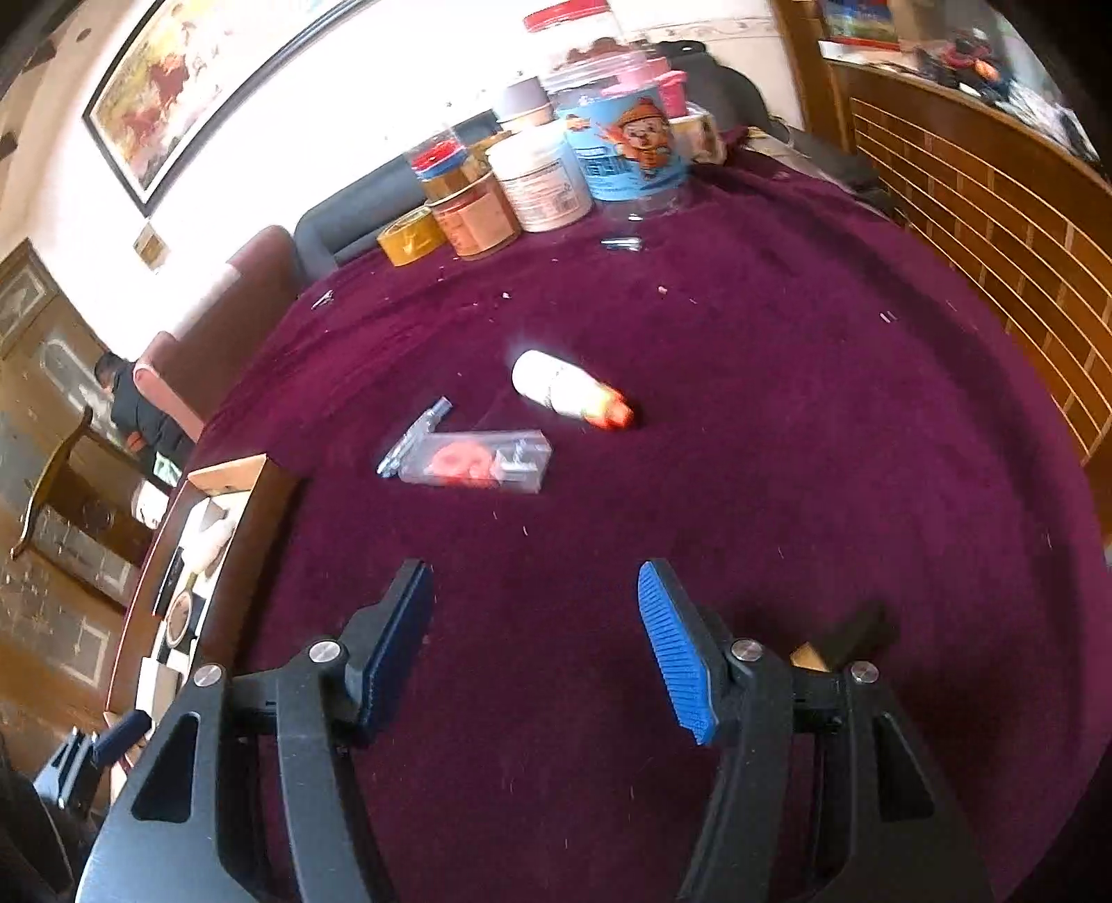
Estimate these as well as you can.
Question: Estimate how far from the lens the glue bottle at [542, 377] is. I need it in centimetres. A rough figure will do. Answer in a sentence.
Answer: Measured from the camera, the glue bottle at [542, 377] is 22cm away.

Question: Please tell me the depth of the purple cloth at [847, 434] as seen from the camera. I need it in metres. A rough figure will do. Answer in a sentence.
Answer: Relative to the camera, the purple cloth at [847, 434] sits at a depth of 0.16m.

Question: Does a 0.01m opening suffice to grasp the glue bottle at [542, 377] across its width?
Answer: No.

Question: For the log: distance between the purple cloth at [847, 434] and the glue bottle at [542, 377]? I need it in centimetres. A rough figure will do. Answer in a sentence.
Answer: The Euclidean distance from the purple cloth at [847, 434] to the glue bottle at [542, 377] measures 16cm.

